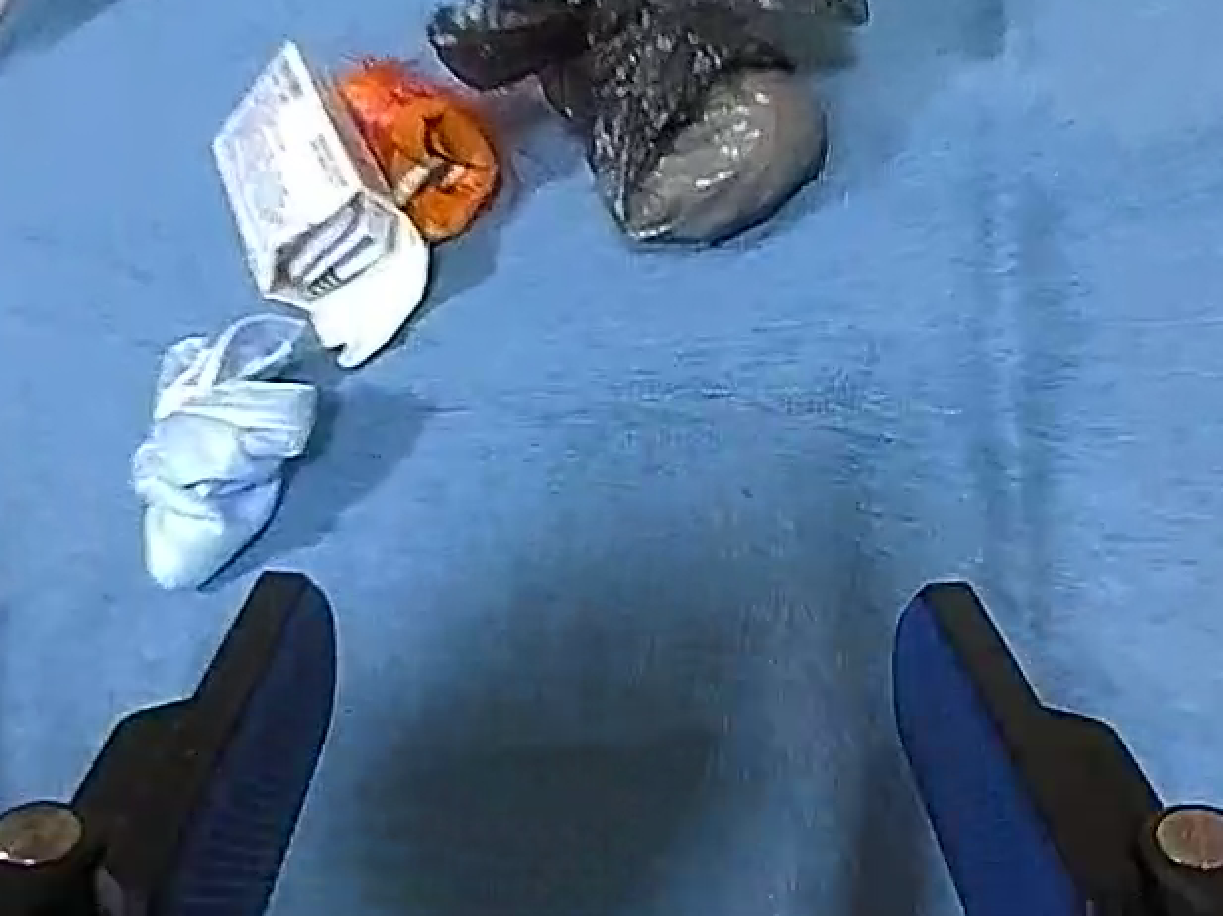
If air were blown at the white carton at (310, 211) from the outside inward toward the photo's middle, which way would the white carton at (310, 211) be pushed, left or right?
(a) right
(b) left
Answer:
a
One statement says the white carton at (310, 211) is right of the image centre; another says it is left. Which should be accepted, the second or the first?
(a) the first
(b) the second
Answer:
b
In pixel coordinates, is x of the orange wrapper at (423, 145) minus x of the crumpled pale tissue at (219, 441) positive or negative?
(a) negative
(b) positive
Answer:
b
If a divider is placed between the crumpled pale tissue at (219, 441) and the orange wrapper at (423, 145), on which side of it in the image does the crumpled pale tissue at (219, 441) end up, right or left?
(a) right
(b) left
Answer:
b
